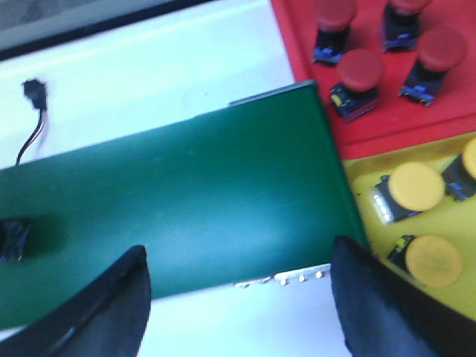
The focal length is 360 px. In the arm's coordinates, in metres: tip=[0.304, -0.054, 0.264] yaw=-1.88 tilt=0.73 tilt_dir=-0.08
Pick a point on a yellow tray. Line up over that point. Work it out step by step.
Yellow tray: at (451, 219)
Where the gripper would land: (294, 288)
Offset right in the picture ≈ 0.144 m
Offset up in the picture ≈ 0.053 m
Picture right, in the arm's axes = (cos(yaw), sin(yaw)) = (cos(-1.88), sin(-1.88)) = (-0.304, -0.953)
Picture up, in the arm's axes = (-sin(yaw), cos(yaw)) = (0.953, -0.304)
Move = offset right × picture right + offset up × picture up = 0.144 × (-0.304, -0.953) + 0.053 × (0.953, -0.304) = (0.007, -0.153) m
Goal = tip + move = (0.304, -0.054) + (0.007, -0.153) = (0.311, -0.207) m
Length of the move = √(0.007² + (-0.153)²) = 0.153 m
Lined up to begin with (within 0.02 m)? 0.153 ≥ 0.02, so no
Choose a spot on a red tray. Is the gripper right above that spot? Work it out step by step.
Red tray: at (399, 123)
Where the gripper would land: (294, 288)
Offset right in the picture ≈ 0.115 m
Offset up in the picture ≈ 0.150 m
Picture right, in the arm's axes = (cos(yaw), sin(yaw)) = (cos(-1.88), sin(-1.88)) = (-0.304, -0.953)
Picture up, in the arm's axes = (-sin(yaw), cos(yaw)) = (0.953, -0.304)
Move = offset right × picture right + offset up × picture up = 0.115 × (-0.304, -0.953) + 0.150 × (0.953, -0.304) = (0.108, -0.155) m
Goal = tip + move = (0.304, -0.054) + (0.108, -0.155) = (0.412, -0.209) m
Length of the move = √(0.108² + (-0.155)²) = 0.189 m
Lined up (within 0.02 m)? 0.189 ≥ 0.02, so no
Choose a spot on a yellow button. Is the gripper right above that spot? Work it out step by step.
Yellow button: at (415, 184)
Where the gripper would land: (294, 288)
Offset right in the picture ≈ 0.099 m
Offset up in the picture ≈ 0.068 m
Picture right, in the arm's axes = (cos(yaw), sin(yaw)) = (cos(-1.88), sin(-1.88)) = (-0.304, -0.953)
Picture up, in the arm's axes = (-sin(yaw), cos(yaw)) = (0.953, -0.304)
Move = offset right × picture right + offset up × picture up = 0.099 × (-0.304, -0.953) + 0.068 × (0.953, -0.304) = (0.035, -0.115) m
Goal = tip + move = (0.304, -0.054) + (0.035, -0.115) = (0.339, -0.169) m
Length of the move = √(0.035² + (-0.115)²) = 0.120 m
Lined up (within 0.02 m)? 0.120 ≥ 0.02, so no
